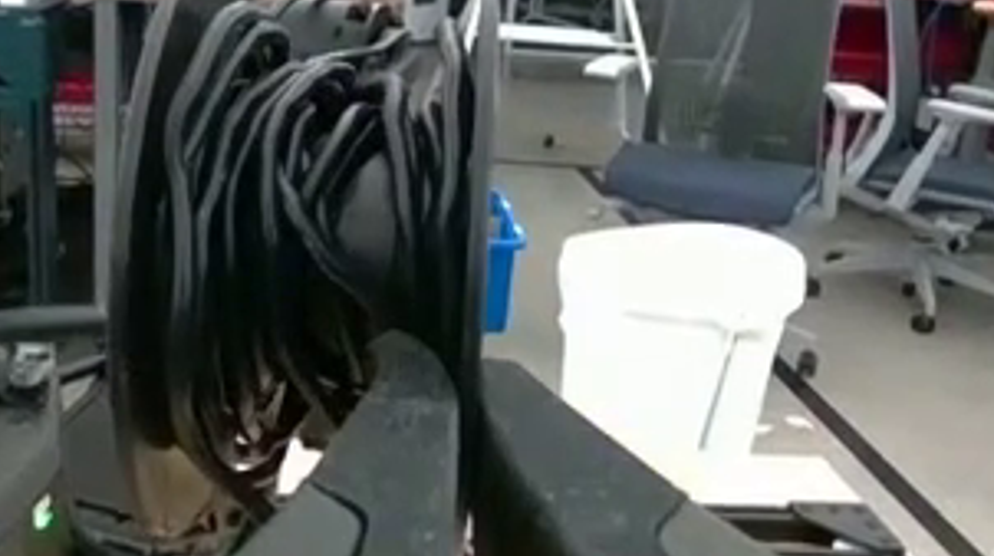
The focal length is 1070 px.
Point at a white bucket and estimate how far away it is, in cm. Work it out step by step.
Location: (679, 291)
Edges: (564, 358), (771, 358)
Size in the image = 771 - 564 = 207 px
Actual size ≈ 36.6 cm
Depth = focal length · actual size / size in the image = 1070 · 36.6 / 207 = 189.2 cm
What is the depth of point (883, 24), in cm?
371.5
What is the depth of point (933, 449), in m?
2.561
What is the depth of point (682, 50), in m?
3.139
